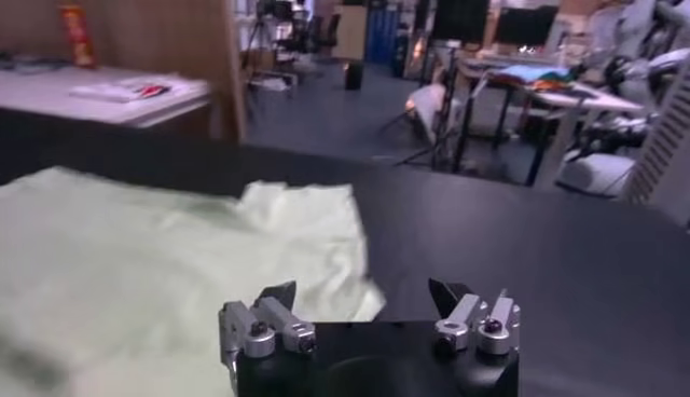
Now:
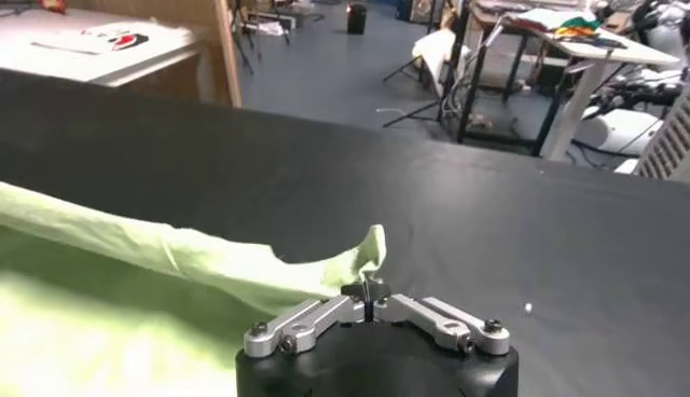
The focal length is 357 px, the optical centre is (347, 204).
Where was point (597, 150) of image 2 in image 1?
[584, 192]
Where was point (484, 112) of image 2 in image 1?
[475, 158]
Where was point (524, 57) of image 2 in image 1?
[510, 109]
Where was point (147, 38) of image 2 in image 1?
[168, 89]
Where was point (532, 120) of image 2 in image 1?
[520, 165]
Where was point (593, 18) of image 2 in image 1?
[566, 73]
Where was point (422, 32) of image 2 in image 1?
[414, 87]
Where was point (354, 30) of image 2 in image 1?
[351, 86]
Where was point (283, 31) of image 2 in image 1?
[285, 87]
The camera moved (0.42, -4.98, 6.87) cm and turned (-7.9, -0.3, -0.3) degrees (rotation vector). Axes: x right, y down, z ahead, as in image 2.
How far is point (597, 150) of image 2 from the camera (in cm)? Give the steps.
Match in image 1: (584, 192)
Lens distortion: small
Without the rotation = (584, 192) rotated by (7.9, 0.3, 0.3) degrees = (590, 143)
Disparity in x = 590 - 597 = -7 px, too small to triangulate
Depth ~ 234.3 cm
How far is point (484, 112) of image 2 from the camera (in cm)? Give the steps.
Match in image 1: (475, 158)
Lens distortion: small
Without the rotation = (475, 158) rotated by (7.9, 0.3, 0.3) degrees = (481, 107)
Disparity in y = 107 - 112 = -5 px, too small to triangulate
Depth ~ 280.1 cm
